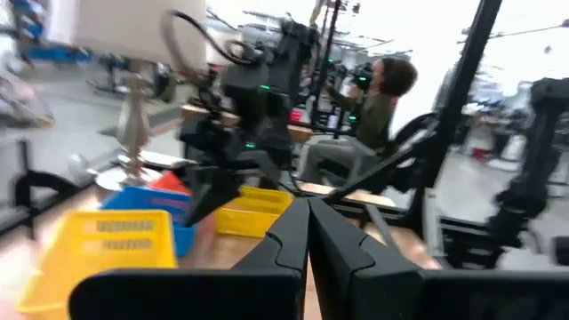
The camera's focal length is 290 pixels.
- farther object (the person seen at 373,106 | the surface at 159,87): surface at 159,87
- spatial distance the person seen at 373,106 to the surface at 263,234 (cm): 146.8
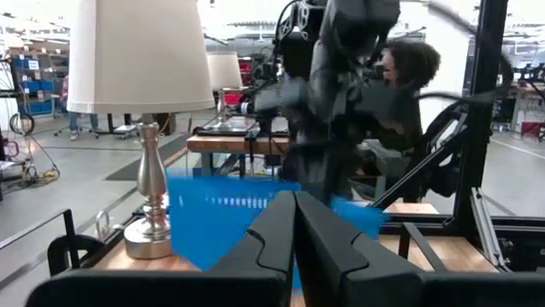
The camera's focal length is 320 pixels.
- farther object (the surface at 467,145 | the surface at 513,301): surface at 467,145
- spatial distance the surface at 225,62 to the surface at 171,83 (cm): 152.4
